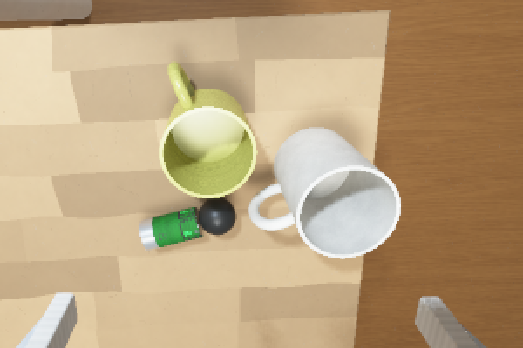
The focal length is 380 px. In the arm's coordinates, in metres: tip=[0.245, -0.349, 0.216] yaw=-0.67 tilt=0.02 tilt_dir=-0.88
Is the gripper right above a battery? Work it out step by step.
Battery: pixel (169, 228)
Going straight down, the gripper lands at: (218, 105)
Error right in the picture ≈ -0.050 m
Error up in the picture ≈ -0.124 m
Picture right, in the arm's axes = (cos(yaw), sin(yaw)) = (cos(-0.67), sin(-0.67)) = (0.784, -0.621)
Picture up, in the arm's axes = (-sin(yaw), cos(yaw)) = (0.621, 0.784)
Move = error right * picture right + error up * picture up = -0.050 * (0.784, -0.621) + (-0.124) * (0.621, 0.784) = (-0.116, -0.066) m
New position = tip + move = (0.245, -0.349) + (-0.116, -0.066) = (0.129, -0.415) m
Distance to move = sqrt((-0.116)^2 + (-0.066)^2) = 0.133 m
Lined up (within 0.02 m)? 0.133 >= 0.02, so no
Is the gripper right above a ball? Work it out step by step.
Ball: pixel (217, 216)
Going straight down, the gripper lands at: (218, 105)
Error right in the picture ≈ -0.002 m
Error up in the picture ≈ -0.106 m
Picture right, in the arm's axes = (cos(yaw), sin(yaw)) = (cos(-0.67), sin(-0.67)) = (0.784, -0.621)
Picture up, in the arm's axes = (-sin(yaw), cos(yaw)) = (0.621, 0.784)
Move = error right * picture right + error up * picture up = -0.002 * (0.784, -0.621) + (-0.106) * (0.621, 0.784) = (-0.067, -0.082) m
New position = tip + move = (0.245, -0.349) + (-0.067, -0.082) = (0.178, -0.431) m
Distance to move = sqrt((-0.067)^2 + (-0.082)^2) = 0.106 m
Lined up (within 0.02 m)? 0.106 >= 0.02, so no
